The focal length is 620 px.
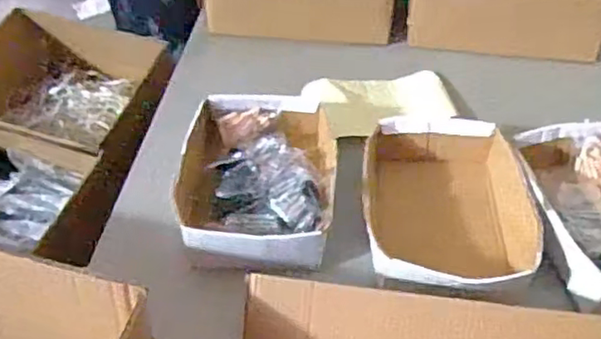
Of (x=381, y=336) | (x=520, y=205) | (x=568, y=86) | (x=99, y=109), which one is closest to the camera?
(x=381, y=336)

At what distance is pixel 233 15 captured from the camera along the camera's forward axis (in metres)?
1.047

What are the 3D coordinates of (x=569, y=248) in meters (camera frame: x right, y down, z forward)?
(0.300, 0.089, 0.697)

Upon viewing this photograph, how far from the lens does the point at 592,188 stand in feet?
2.588

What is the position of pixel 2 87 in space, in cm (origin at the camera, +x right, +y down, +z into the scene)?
(-59.9, -16.4, 125.6)

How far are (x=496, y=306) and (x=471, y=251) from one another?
0.180m

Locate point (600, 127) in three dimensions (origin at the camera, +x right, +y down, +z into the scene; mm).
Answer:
(397, -55, 825)

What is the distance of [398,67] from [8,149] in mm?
695

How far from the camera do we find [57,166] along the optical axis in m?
1.121

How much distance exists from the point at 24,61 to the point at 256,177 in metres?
0.738

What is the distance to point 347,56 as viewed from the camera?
109.1cm

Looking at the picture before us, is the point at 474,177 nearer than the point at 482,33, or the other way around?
the point at 474,177

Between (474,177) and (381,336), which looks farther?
(474,177)

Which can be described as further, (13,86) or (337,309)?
(13,86)

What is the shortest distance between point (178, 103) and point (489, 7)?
1.736ft

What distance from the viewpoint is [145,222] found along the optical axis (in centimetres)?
86.2

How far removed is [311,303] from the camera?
61.9cm

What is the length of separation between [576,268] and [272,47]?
2.010ft

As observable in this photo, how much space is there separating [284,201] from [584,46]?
591 mm

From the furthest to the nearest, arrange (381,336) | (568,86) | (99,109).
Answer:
(99,109) > (568,86) > (381,336)

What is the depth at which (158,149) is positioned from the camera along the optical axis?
2.989ft

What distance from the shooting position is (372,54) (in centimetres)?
109.0

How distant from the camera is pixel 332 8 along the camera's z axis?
107.0 cm
